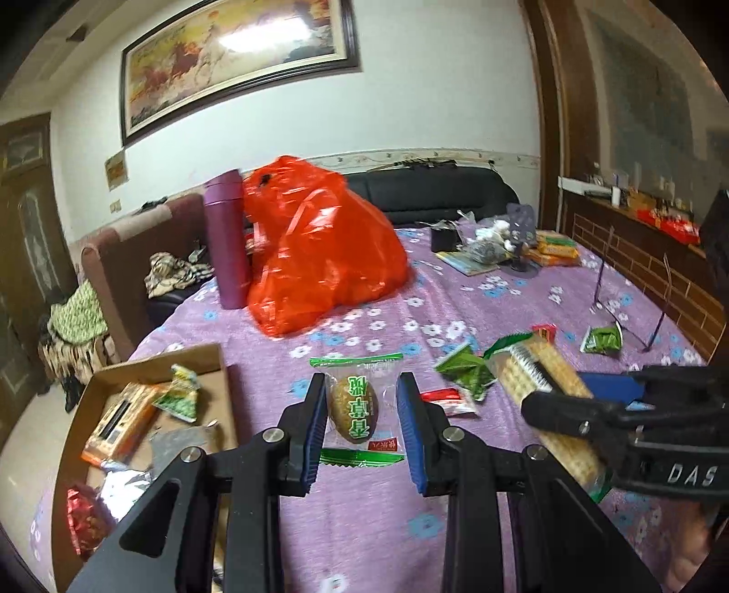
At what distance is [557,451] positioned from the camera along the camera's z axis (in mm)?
103

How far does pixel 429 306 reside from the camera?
1.276 feet

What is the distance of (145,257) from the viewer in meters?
1.093

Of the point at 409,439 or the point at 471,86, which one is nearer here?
the point at 409,439

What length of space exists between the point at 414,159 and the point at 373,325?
1532 mm

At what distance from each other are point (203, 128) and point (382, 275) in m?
1.895

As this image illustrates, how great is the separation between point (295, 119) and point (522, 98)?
4.935 ft

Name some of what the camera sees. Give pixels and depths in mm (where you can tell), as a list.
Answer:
- bench (365,525): 155 mm
- cardboard box (163,369): 274 mm
- clear-wrapped small brown cake (353,408)

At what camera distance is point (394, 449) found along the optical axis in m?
0.101

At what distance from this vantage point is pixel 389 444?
0.102 m

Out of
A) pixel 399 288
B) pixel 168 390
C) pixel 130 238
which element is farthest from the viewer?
pixel 130 238

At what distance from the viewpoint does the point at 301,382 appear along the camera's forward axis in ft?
0.950

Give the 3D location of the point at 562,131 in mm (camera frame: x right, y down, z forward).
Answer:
(1175, -1036, 1095)

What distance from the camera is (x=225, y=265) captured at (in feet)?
1.339

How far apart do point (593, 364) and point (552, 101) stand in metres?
1.722

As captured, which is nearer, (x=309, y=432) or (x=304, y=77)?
(x=309, y=432)

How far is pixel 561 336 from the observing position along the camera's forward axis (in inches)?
11.79

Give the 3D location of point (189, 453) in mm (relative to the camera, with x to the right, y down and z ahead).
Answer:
(-52, 43, 63)
